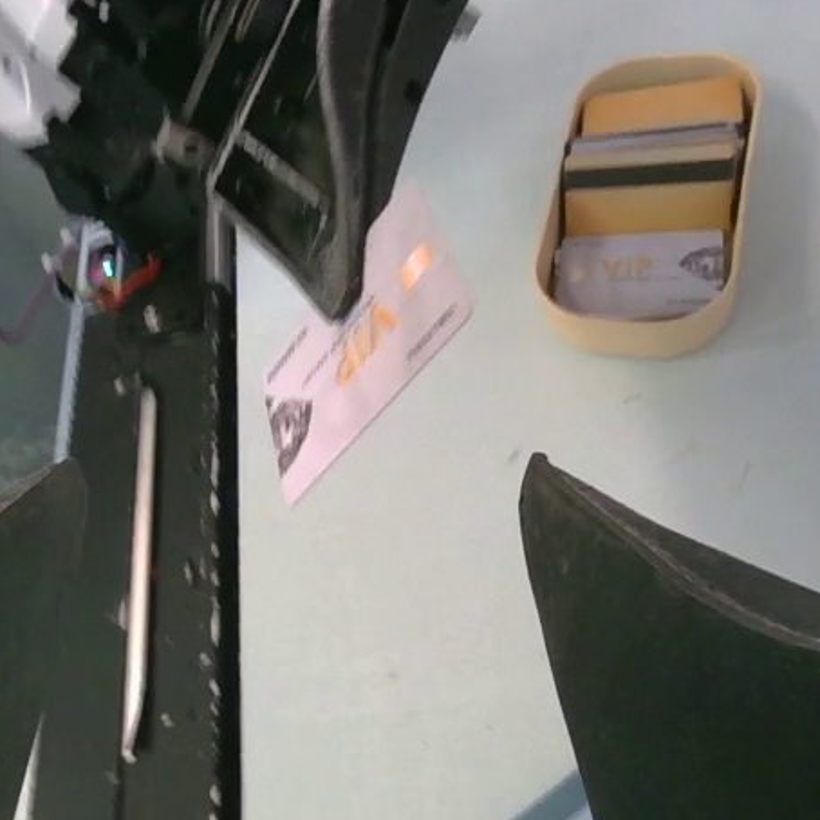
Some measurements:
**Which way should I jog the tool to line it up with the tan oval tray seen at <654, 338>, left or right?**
To reach the tan oval tray seen at <654, 338>, the hand has to go right.

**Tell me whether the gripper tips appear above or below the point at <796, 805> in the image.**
The gripper tips appear above the point at <796, 805> in the image.

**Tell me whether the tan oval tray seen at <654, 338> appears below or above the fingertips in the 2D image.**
In the 2D image, the tan oval tray seen at <654, 338> is above the fingertips.

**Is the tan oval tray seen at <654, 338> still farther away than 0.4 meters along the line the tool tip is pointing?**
No.

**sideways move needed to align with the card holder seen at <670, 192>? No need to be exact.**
With respect to the gripper tips, the lateral displacement of the card holder seen at <670, 192> is 0.20 meters to the right.

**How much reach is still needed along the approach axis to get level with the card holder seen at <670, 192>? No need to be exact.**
To be level with the card holder seen at <670, 192>, the gripper must still advance 0.28 meters.

